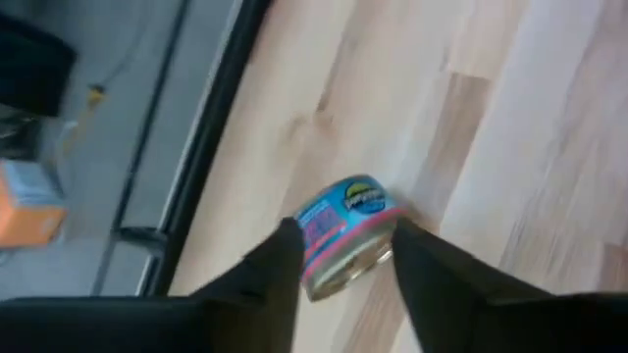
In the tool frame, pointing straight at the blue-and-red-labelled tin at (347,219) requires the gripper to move down.
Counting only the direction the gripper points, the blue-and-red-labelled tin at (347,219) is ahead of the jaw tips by 0.064 metres.
